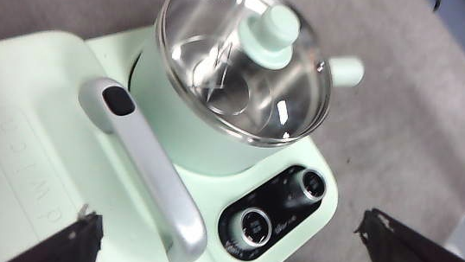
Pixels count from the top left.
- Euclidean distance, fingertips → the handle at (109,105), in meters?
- 0.168 meters
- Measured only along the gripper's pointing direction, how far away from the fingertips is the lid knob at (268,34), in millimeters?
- 183 millimeters
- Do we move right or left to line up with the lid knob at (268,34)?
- Right
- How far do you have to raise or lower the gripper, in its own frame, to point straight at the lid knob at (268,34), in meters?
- Up 0.036 meters
